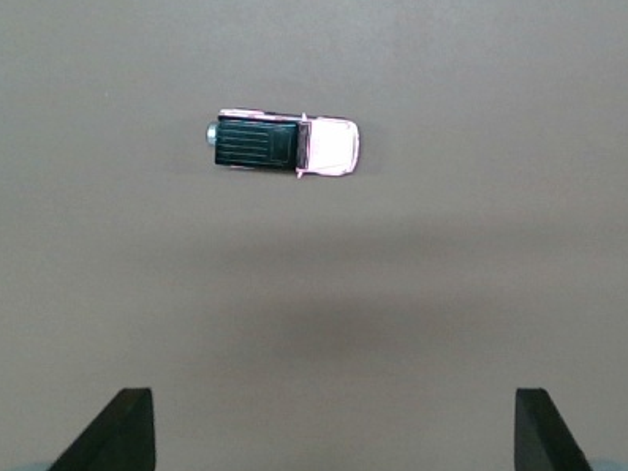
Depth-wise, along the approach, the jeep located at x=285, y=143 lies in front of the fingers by 374 mm.
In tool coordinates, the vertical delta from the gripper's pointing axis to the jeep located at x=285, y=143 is 50 mm up.
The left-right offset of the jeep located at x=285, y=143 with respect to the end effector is 68 mm to the left.
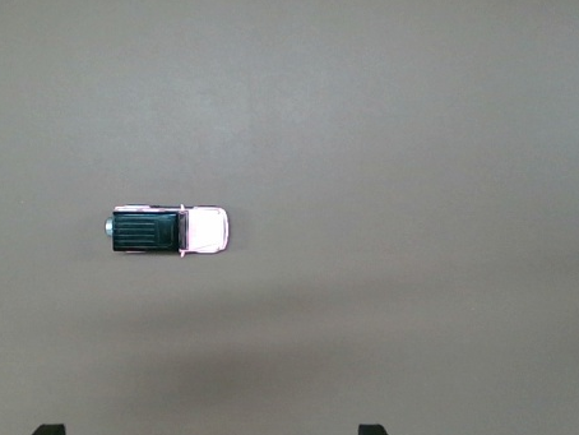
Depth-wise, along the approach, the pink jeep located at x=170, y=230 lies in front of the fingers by 371 mm.
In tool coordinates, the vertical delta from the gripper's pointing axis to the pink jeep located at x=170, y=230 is 46 mm up.
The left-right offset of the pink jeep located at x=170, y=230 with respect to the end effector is 70 mm to the left.
